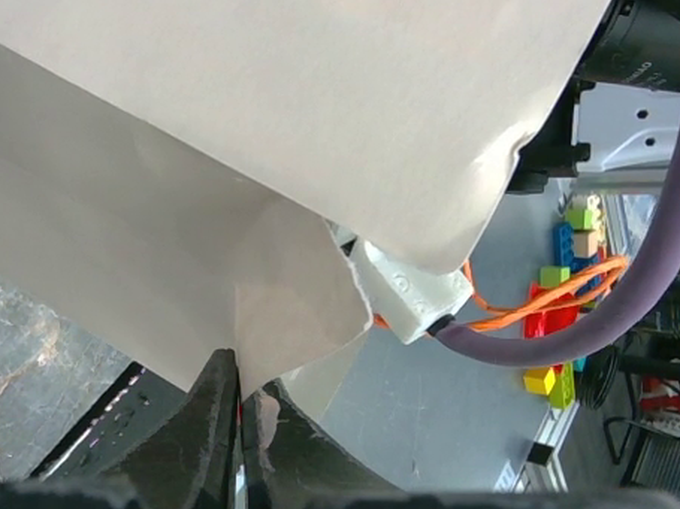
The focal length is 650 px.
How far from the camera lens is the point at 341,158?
0.10m

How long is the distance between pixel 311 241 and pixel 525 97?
0.129ft

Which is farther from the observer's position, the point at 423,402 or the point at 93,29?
the point at 423,402

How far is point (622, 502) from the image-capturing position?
0.113 feet

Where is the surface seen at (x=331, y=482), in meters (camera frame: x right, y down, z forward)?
(-0.001, 0.027, 0.075)

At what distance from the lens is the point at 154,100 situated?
0.308 ft

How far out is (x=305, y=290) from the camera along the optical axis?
0.12m

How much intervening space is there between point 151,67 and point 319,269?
0.04 m

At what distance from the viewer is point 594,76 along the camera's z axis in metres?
0.23

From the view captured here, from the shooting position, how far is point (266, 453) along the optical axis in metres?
0.08

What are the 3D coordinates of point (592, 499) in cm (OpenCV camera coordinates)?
(1.3, 1.2, 3.4)

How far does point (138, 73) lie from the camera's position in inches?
3.69

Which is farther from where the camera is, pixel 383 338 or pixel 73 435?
pixel 383 338

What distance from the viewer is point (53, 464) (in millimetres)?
329

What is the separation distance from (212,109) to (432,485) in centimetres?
61.9

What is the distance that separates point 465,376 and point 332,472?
2.072 ft

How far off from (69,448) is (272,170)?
0.30 metres

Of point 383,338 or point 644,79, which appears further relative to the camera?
point 383,338

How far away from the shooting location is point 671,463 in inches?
149.10

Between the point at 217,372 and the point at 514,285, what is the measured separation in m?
0.69

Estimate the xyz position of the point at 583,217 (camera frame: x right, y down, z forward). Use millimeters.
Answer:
(297, -45, 853)

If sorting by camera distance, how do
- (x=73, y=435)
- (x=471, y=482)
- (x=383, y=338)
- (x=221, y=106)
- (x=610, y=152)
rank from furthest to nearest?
1. (x=471, y=482)
2. (x=383, y=338)
3. (x=610, y=152)
4. (x=73, y=435)
5. (x=221, y=106)

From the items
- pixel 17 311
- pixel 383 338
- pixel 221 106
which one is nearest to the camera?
pixel 221 106
